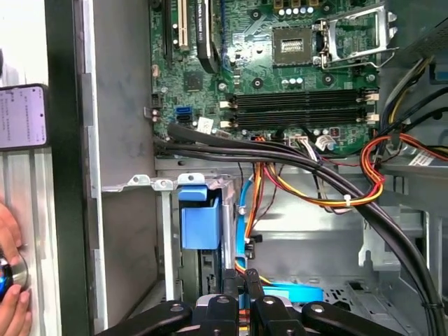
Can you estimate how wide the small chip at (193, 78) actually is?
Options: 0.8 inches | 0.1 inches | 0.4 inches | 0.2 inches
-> 0.8 inches
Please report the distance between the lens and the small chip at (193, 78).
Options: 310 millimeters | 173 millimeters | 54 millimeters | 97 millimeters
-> 310 millimeters
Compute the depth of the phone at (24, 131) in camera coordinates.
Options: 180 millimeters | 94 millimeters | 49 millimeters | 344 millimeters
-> 344 millimeters
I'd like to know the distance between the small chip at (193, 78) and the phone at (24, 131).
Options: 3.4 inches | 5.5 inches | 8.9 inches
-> 8.9 inches
